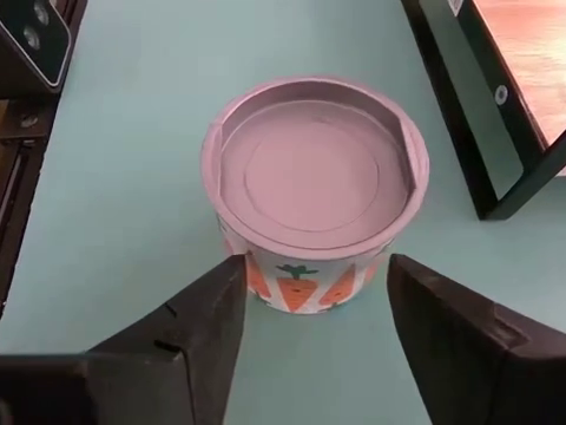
Looking through the camera, point [39, 217] is about 169mm away.
The z-distance from the camera to the carrot-label can at [316, 201] is 111mm.
The camera is separated from point [51, 131] by 191mm.
As for point [459, 247] and point [323, 181], the farther away is point [459, 247].
The z-distance from the camera to point [19, 259] is 160mm.
The nearer to the camera, of point [555, 27] and point [293, 288], is point [293, 288].
